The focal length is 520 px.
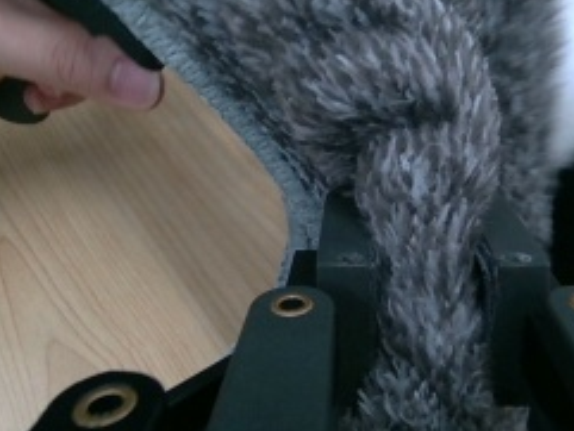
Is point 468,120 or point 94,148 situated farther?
point 94,148

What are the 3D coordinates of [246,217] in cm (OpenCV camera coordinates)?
(-1.7, 0.1, 23.4)

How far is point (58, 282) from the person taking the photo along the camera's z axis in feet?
0.777

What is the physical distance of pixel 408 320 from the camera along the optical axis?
2.96 inches

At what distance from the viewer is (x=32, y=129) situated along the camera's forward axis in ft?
0.920

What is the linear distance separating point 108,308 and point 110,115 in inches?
4.05

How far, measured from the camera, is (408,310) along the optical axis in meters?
0.075

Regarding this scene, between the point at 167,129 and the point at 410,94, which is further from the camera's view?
the point at 167,129

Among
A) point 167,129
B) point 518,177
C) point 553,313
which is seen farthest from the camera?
point 167,129

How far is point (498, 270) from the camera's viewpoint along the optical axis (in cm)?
7.1

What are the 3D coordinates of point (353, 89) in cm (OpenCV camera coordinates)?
(1.1, -2.0, 7.9)

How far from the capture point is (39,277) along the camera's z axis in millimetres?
239

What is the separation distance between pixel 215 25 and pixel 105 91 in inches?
4.25

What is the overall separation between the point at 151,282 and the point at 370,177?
0.545 ft

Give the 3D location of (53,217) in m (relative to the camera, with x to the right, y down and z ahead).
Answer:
(-0.103, 0.001, 0.253)

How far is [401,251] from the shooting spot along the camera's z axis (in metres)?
0.077

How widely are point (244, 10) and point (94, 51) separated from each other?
0.363 feet

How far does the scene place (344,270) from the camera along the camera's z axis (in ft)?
0.246

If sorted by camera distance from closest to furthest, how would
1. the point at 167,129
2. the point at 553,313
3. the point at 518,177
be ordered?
the point at 553,313, the point at 518,177, the point at 167,129

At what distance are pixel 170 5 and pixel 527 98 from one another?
65mm

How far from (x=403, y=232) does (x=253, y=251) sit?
152 mm

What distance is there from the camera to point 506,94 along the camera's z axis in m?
0.091

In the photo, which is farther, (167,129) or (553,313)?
(167,129)
